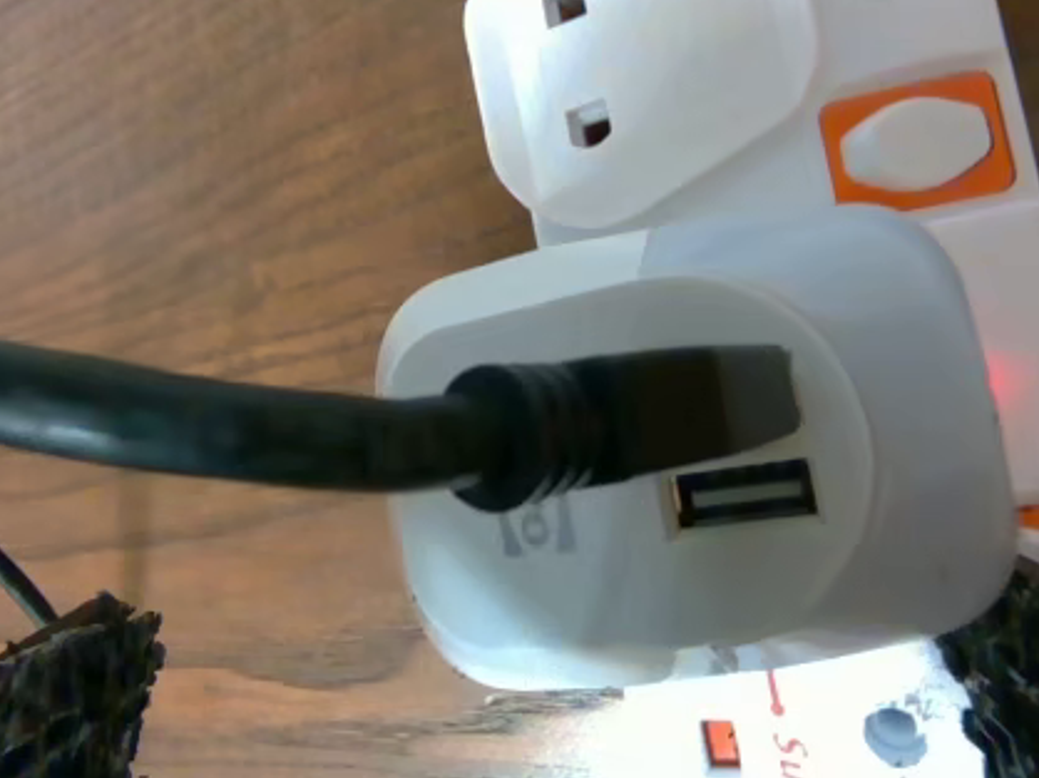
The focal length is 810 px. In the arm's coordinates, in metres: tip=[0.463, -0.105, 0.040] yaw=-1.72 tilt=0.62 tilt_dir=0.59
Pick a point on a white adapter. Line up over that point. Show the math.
White adapter: pixel (811, 550)
Spot straight below the gripper: (512, 647)
Error right in the picture: about 0.034 m
Error up in the picture: about 0.016 m
Picture right, in the arm's axes = (cos(yaw), sin(yaw)) = (cos(-1.72), sin(-1.72)) = (-0.149, -0.989)
Picture up, in the arm's axes = (-sin(yaw), cos(yaw)) = (0.989, -0.149)
Move = error right * picture right + error up * picture up = 0.034 * (-0.149, -0.989) + 0.016 * (0.989, -0.149) = (0.011, -0.036) m
Target = tip + move = (0.463, -0.105) + (0.011, -0.036) = (0.474, -0.141) m
Length of the move = sqrt(0.011^2 + (-0.036)^2) = 0.038 m
Lined up before moving (within 0.02 m)? 0.038 >= 0.02, so no
